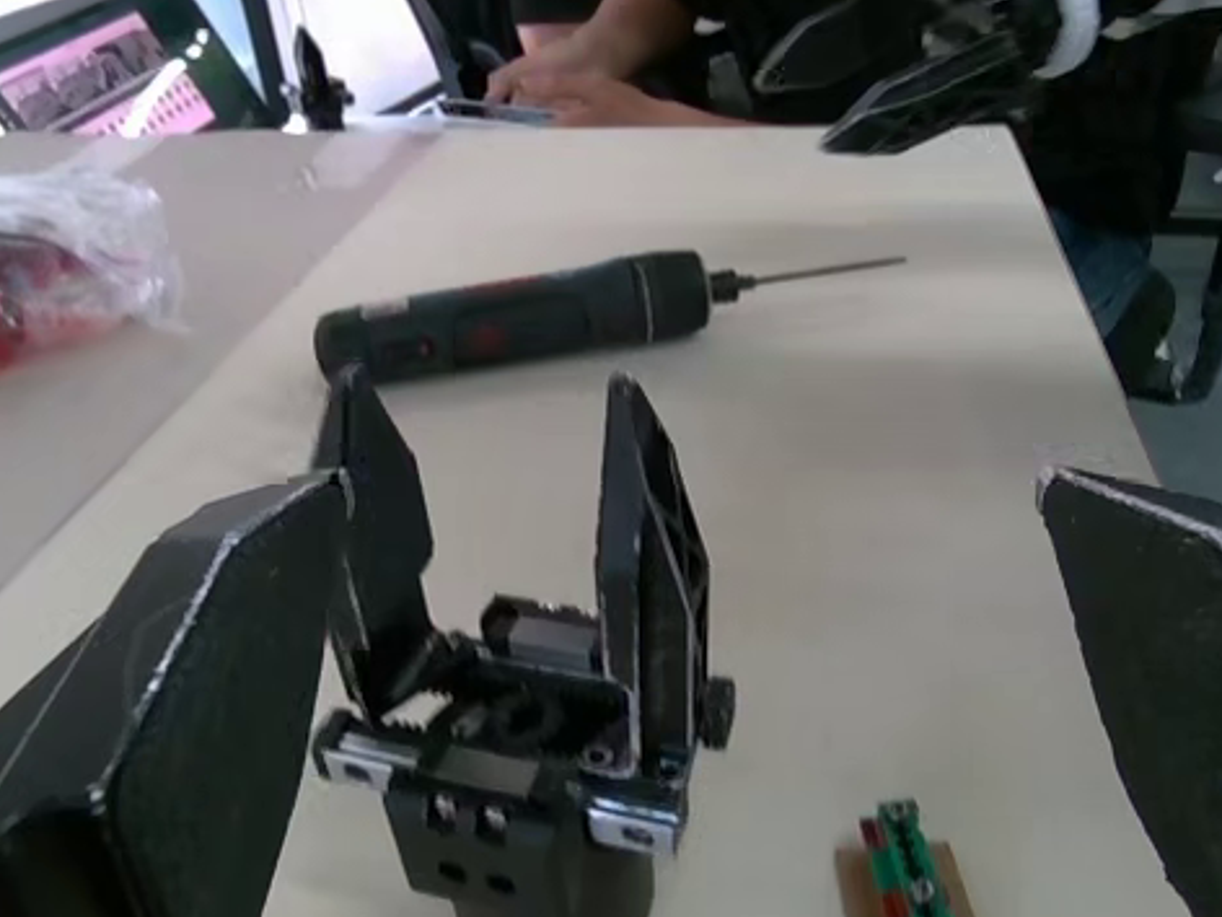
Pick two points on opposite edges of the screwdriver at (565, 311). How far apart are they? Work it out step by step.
Real span: about 28.5 cm
Edges: (316, 353), (899, 256)
Span in pixels = sqrt((899 - 316)^2 + (353 - 256)^2) = 591 px
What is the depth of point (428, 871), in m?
0.19
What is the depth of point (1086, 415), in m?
0.37
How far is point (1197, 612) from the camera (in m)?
0.07
